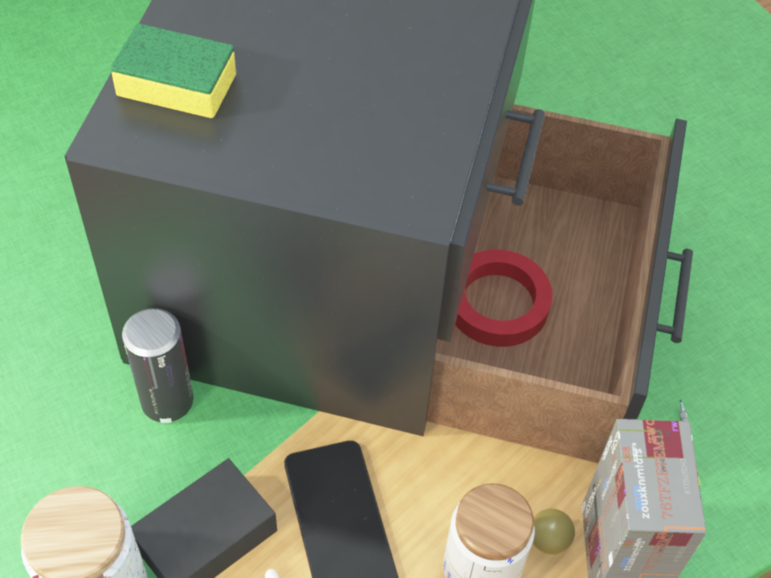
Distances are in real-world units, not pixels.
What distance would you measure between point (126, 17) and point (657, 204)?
738 millimetres

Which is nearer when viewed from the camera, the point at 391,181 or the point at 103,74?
the point at 391,181

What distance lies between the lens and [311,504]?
44.09 inches

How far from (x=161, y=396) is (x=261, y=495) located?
0.14 meters

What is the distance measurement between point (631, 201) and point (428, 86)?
41.1 centimetres

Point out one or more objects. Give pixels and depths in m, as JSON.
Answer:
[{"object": "can", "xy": [158, 364], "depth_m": 1.082}, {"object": "box", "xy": [643, 502], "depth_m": 0.953}]

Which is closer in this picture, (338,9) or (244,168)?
(244,168)

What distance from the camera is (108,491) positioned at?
1.13 m

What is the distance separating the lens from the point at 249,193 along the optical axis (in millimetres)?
943

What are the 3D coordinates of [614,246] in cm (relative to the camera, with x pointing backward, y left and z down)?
(-131.1, -25.7, -4.7)

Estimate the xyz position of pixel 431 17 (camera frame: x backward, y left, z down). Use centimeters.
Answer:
(-107.1, -4.2, -24.9)

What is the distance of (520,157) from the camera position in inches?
52.33

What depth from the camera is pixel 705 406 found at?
1.21 metres

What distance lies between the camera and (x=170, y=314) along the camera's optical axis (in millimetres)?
1093

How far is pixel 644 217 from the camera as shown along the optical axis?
4.078 ft

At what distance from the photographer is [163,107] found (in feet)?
3.26

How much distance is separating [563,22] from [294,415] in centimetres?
67.8

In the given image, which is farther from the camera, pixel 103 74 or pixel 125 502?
pixel 103 74
